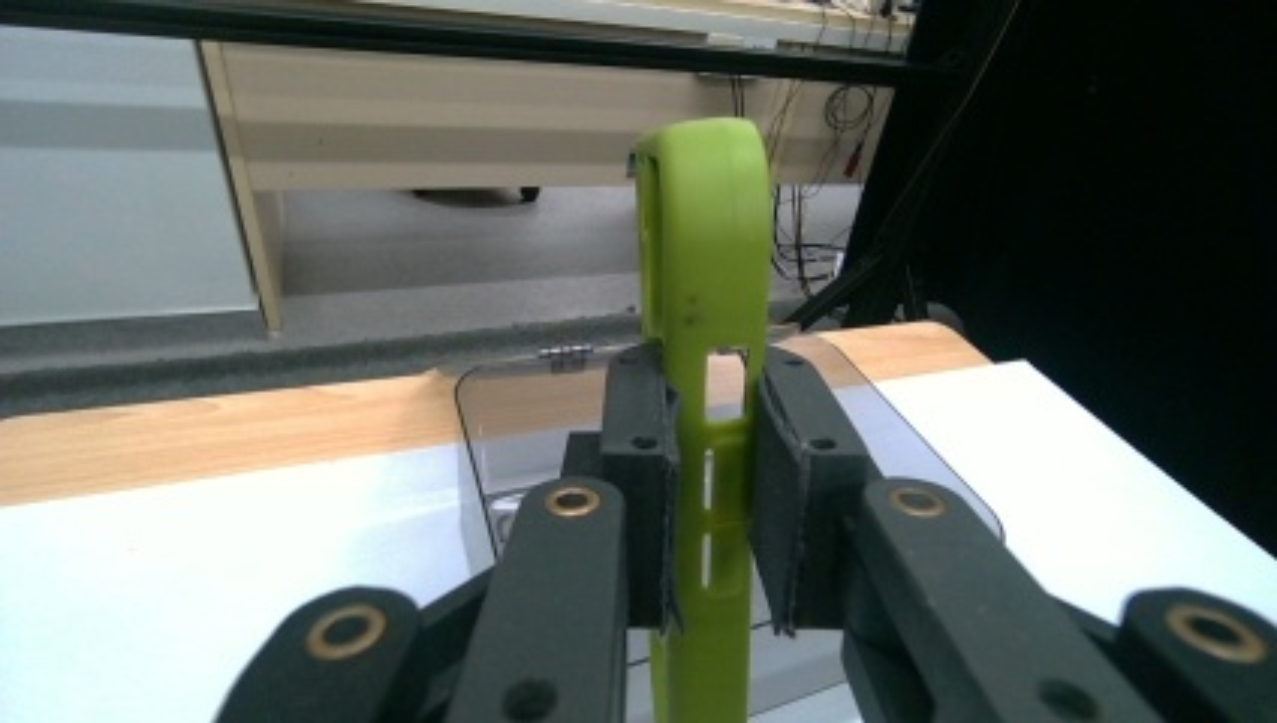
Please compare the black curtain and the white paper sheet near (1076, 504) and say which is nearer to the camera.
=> Looks like the white paper sheet.
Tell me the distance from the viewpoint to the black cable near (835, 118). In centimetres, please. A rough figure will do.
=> Somewhere near 163 centimeters.
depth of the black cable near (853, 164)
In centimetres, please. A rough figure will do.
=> About 174 centimeters from the camera.
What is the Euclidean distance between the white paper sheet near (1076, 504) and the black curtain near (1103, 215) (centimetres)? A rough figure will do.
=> Close to 106 centimeters.
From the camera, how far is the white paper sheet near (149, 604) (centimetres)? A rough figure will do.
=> It's roughly 31 centimeters from the lens.
